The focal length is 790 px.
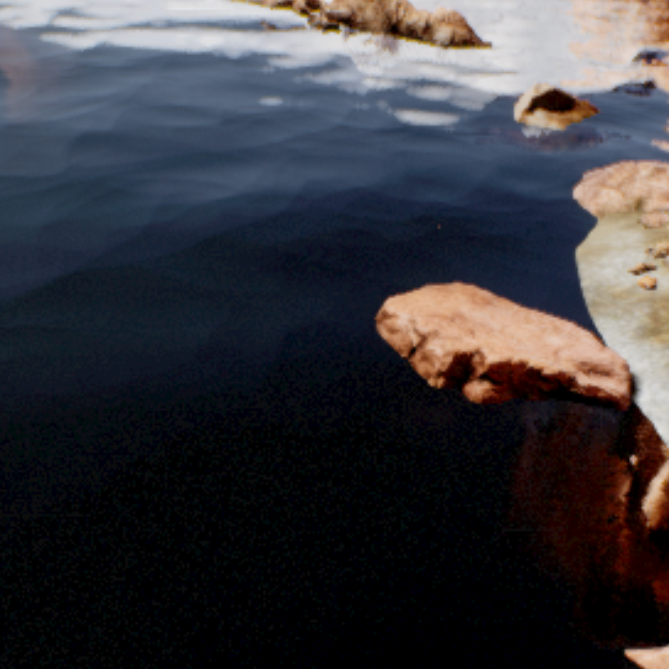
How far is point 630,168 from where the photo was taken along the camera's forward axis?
24.9 metres

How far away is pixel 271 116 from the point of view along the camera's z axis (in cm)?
2974

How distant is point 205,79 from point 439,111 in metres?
9.65

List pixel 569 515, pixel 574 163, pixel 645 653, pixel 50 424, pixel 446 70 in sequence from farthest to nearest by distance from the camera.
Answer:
pixel 446 70
pixel 574 163
pixel 50 424
pixel 569 515
pixel 645 653

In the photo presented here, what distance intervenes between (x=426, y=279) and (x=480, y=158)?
33.0 feet

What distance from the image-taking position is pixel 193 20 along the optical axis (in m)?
44.2

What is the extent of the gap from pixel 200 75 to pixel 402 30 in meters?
15.4

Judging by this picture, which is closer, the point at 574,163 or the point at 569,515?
the point at 569,515

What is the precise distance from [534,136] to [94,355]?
69.2 ft

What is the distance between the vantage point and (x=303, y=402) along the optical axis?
1412 centimetres

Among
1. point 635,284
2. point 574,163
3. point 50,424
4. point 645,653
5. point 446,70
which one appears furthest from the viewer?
point 446,70

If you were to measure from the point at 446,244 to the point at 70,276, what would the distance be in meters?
9.23

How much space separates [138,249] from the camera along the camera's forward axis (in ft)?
63.0

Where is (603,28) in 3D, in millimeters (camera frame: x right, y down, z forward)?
(19092, -21337, 55496)

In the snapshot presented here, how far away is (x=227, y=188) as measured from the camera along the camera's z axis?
2305 centimetres

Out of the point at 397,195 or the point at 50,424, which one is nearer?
the point at 50,424

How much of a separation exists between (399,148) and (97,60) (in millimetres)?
14943

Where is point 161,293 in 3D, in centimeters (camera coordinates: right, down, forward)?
(-364, -82, 1741)

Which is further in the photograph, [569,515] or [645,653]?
[569,515]

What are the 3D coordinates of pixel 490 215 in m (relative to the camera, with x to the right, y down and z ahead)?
(4.60, -3.40, 22.78)

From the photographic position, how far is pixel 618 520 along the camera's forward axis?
11845 mm

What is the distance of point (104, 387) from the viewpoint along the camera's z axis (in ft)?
46.7

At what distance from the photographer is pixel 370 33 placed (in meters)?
45.9
